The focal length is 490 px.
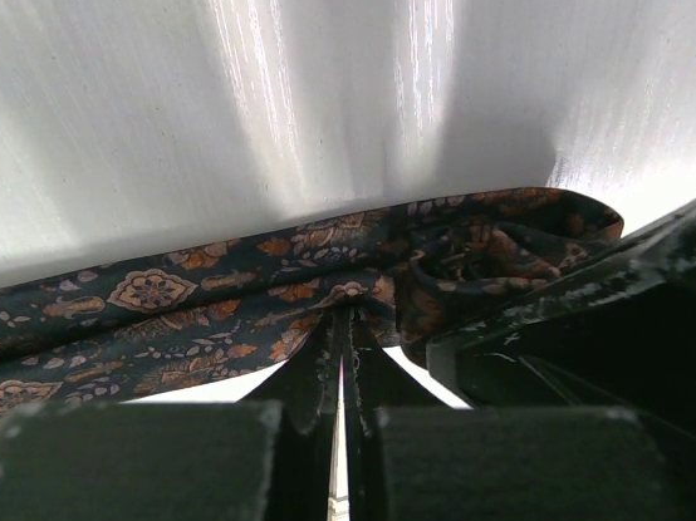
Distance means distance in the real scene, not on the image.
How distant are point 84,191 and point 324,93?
5.8cm

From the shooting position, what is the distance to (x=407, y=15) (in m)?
0.100

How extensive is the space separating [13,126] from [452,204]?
0.332 ft

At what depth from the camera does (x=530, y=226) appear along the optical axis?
0.456 ft

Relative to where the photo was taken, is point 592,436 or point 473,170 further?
point 473,170

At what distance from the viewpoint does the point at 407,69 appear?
10.7 centimetres

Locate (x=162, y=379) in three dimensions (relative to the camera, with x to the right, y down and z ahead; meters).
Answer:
(-0.052, 0.033, 0.137)

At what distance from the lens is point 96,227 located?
11.1cm

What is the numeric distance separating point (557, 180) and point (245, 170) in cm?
8.4

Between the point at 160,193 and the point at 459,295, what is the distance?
0.076m

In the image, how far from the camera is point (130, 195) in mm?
113

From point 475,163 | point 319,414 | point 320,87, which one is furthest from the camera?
point 475,163

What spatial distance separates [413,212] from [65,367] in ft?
0.323

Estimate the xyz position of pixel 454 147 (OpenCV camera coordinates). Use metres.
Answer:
(0.027, -0.028, 0.123)

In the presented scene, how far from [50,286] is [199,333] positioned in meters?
0.037

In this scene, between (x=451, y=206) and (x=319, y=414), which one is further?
(x=451, y=206)

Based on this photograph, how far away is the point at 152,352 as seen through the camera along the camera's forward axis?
132 millimetres

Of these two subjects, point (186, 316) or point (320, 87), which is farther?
point (186, 316)

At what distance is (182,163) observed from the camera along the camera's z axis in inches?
4.36

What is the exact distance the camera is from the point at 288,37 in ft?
0.320

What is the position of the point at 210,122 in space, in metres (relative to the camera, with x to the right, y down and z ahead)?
(-0.030, -0.030, 0.106)

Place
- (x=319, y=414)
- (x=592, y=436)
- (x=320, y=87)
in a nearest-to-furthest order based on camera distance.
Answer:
(x=592, y=436) → (x=319, y=414) → (x=320, y=87)

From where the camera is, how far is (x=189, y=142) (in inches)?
4.24
